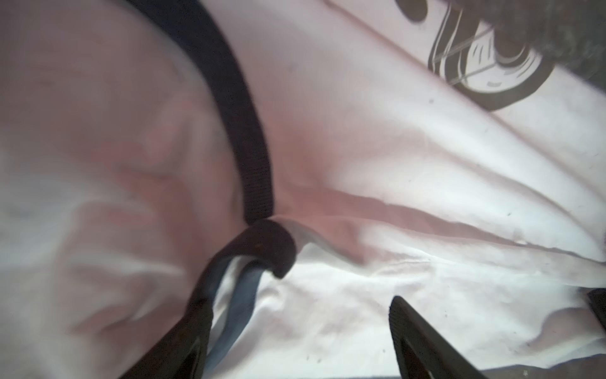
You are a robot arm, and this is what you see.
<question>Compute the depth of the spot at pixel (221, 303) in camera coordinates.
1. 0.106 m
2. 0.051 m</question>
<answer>1</answer>
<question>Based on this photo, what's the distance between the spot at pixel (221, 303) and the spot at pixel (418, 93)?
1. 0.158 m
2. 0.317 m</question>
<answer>1</answer>
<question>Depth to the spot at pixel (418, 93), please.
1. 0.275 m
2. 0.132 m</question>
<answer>2</answer>
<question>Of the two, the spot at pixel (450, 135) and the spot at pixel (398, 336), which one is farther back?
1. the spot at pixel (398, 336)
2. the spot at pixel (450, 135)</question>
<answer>2</answer>
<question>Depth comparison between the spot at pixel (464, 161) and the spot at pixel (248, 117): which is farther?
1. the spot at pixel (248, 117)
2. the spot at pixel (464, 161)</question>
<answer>2</answer>
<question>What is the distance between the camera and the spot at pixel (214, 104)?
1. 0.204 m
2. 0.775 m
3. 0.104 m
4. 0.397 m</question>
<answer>3</answer>
